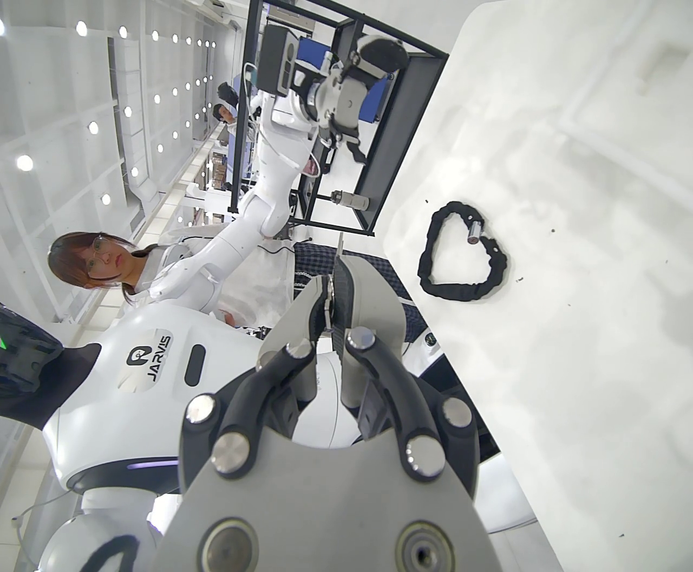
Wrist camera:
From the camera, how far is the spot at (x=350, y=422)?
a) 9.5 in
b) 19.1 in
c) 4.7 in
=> b
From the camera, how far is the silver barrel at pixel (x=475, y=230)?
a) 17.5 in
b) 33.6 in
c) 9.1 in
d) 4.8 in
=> a
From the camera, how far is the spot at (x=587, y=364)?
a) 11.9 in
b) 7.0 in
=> a
